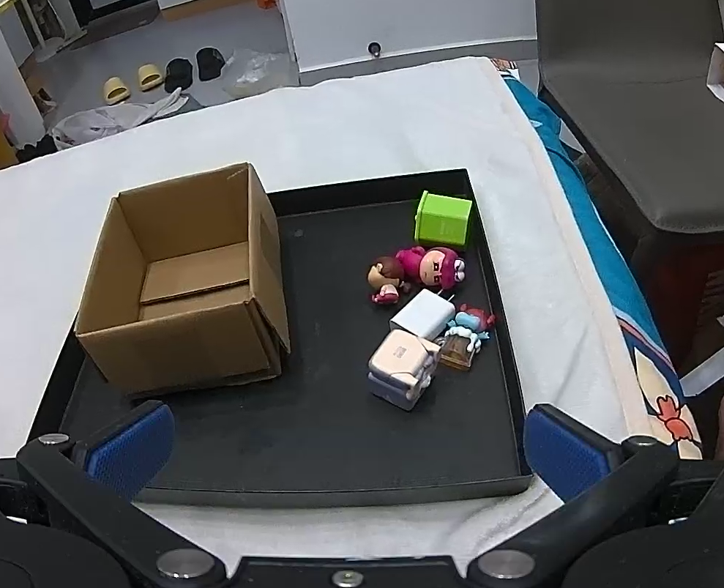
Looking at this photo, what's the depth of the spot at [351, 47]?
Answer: 1619 millimeters
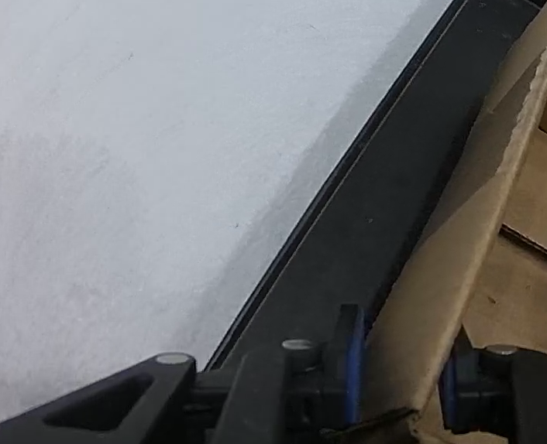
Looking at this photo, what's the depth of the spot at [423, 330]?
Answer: 123 millimeters
